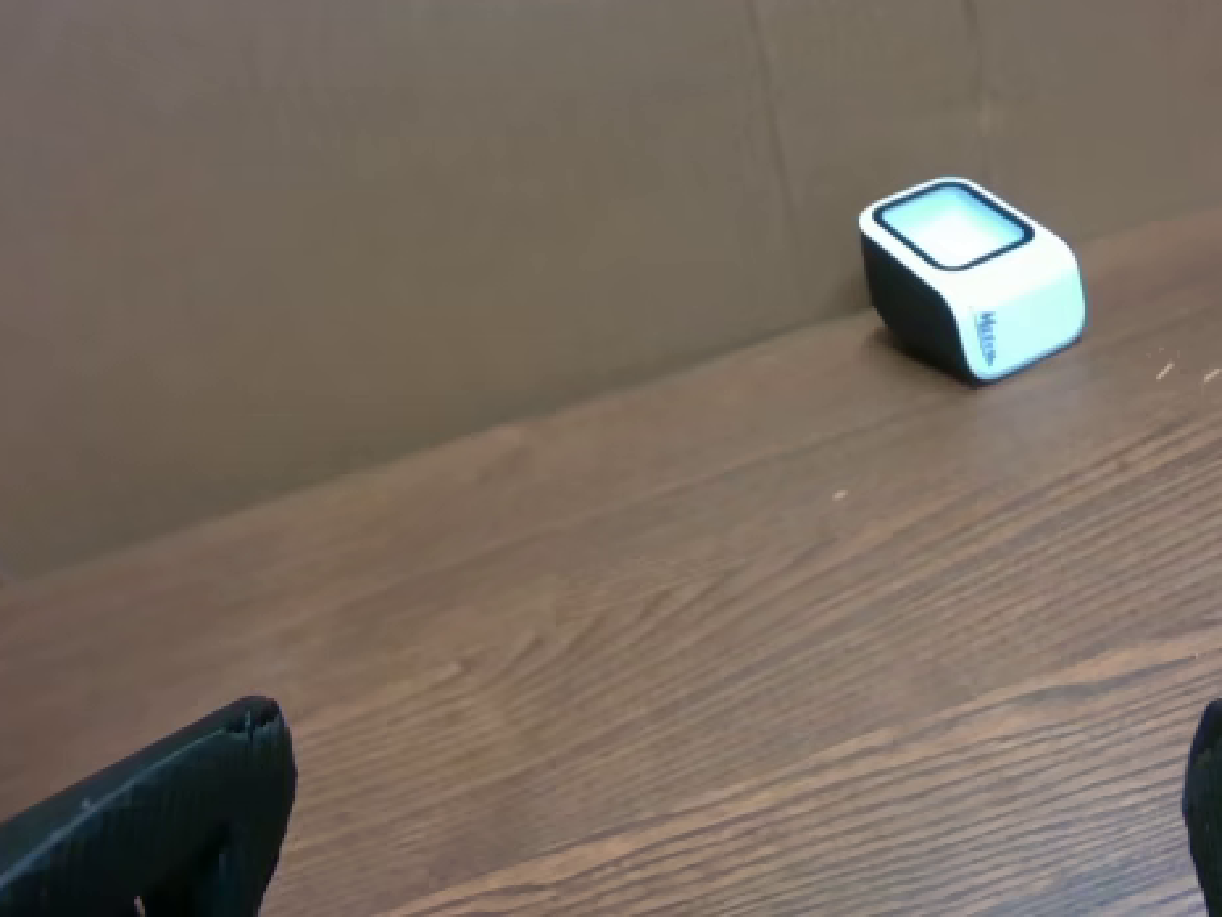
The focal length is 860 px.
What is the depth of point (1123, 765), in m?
0.272
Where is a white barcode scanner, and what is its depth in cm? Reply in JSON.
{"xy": [973, 275], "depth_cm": 48.5}
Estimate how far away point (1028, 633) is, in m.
0.330
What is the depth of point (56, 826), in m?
0.065
